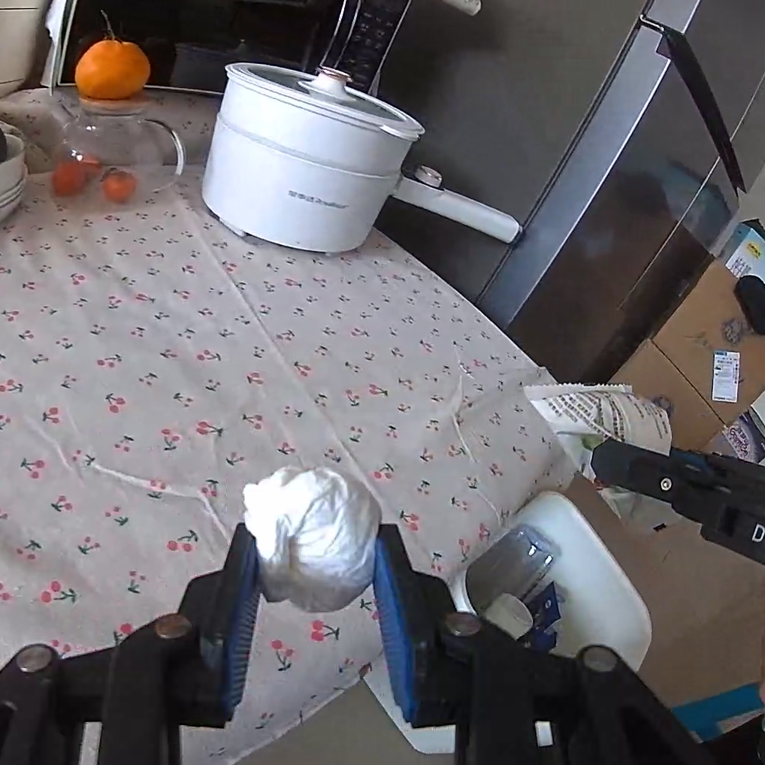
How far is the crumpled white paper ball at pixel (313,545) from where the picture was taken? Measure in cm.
11.6 centimetres
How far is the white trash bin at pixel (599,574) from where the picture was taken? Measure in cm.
43.2 centimetres
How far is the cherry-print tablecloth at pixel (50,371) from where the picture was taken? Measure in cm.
28.2 centimetres
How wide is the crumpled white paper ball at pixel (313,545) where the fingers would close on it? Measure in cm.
3.1 centimetres
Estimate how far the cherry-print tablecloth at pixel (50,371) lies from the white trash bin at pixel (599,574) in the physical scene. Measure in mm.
566 millimetres
